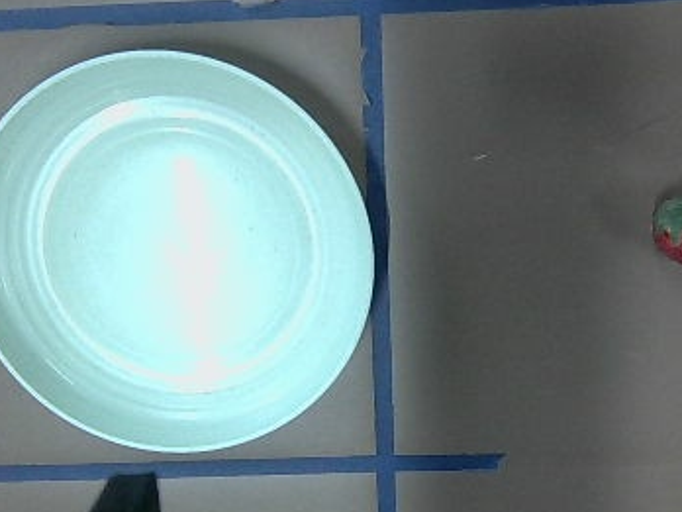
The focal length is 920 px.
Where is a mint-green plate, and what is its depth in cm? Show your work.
Position in the image: (167, 256)
Endpoints: (167, 51), (167, 450)
Apparent size = 450 - 51 = 399 px
Actual size ≈ 19.8 cm
Depth = focal length * actual size / apparent size = 920 * 19.8 / 399 = 45.7 cm
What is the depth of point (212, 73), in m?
0.420
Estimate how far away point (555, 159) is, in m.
0.443
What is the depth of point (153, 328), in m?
0.468
